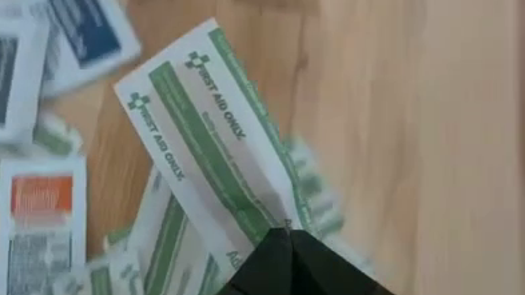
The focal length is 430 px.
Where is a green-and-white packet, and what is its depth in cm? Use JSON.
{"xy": [189, 98], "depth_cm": 11.4}
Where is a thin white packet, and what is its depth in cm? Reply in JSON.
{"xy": [40, 236], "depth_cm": 15.7}
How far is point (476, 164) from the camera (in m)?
0.180
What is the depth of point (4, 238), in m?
0.156
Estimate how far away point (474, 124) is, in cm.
18.4
